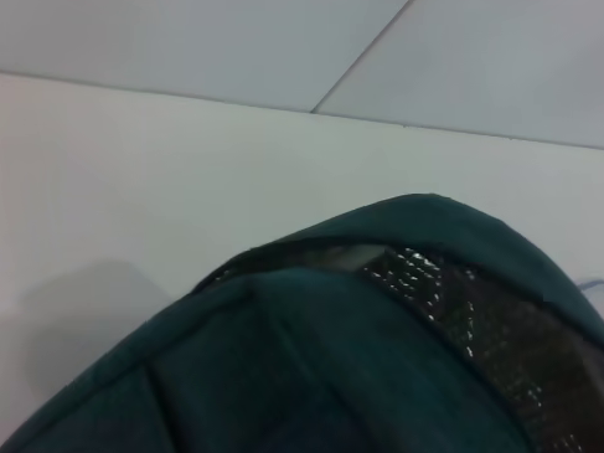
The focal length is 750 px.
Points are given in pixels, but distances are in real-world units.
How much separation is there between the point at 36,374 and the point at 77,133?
139 millimetres

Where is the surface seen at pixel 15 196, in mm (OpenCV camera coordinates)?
(-139, -14, 370)

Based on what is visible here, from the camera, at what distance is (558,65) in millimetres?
562

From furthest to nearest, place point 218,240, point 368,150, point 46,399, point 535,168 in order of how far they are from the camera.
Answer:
1. point 535,168
2. point 368,150
3. point 218,240
4. point 46,399

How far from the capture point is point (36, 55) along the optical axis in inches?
15.74

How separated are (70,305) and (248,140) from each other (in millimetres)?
170

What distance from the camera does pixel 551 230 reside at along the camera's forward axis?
2.040ft

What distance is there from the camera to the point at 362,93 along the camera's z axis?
1.704 ft

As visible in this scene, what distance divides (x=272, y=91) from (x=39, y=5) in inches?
6.27

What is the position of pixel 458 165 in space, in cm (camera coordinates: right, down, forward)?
(12.2, -4.7, 59.2)

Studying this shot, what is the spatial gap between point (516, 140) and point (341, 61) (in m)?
0.245

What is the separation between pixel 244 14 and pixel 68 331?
0.192 m

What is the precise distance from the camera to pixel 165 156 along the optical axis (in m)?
0.434

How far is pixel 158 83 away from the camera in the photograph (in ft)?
1.471

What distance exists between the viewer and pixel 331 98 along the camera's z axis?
1.687 feet

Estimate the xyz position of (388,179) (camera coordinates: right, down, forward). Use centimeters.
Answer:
(6.1, -3.3, 53.4)

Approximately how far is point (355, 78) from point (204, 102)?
4.00 inches

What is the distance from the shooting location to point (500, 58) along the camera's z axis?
53.1cm

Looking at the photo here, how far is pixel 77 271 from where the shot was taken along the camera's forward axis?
36.7cm

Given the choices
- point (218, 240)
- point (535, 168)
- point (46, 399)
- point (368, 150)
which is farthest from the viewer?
point (535, 168)

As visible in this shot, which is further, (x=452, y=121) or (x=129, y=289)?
(x=452, y=121)

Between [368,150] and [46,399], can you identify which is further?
[368,150]
